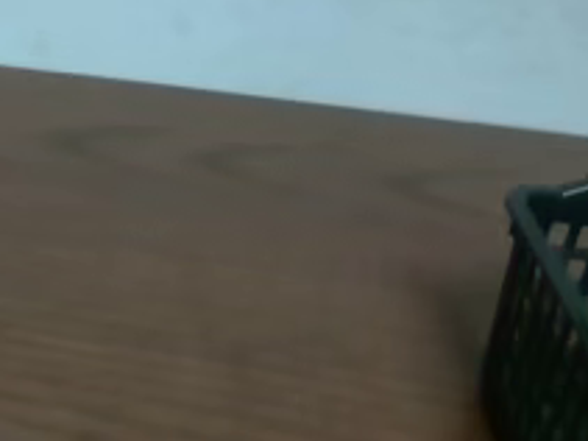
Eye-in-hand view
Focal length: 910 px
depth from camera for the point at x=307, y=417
36.5 centimeters.
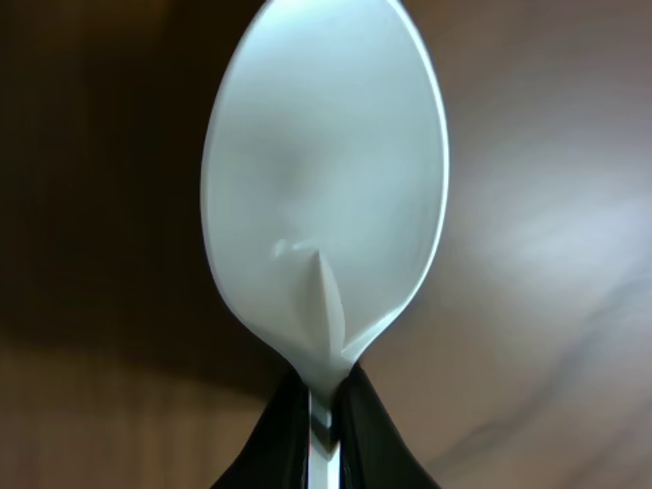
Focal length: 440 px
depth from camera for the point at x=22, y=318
9.1 centimeters.
